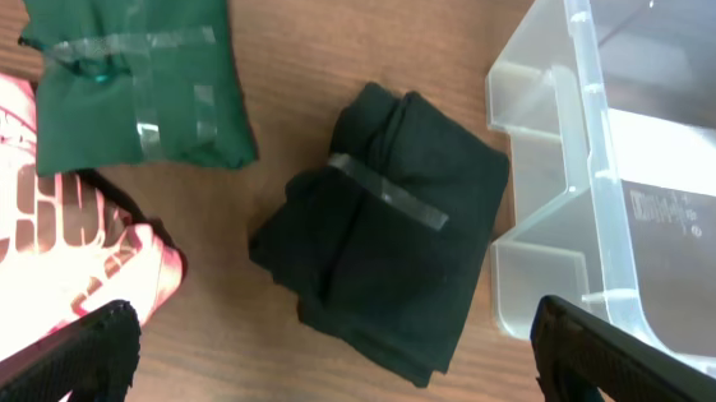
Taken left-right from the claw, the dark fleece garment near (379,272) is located three centimetres right.
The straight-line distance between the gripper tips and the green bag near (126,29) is twenty-seven centimetres.
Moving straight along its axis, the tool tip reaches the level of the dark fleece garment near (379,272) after twelve centimetres.
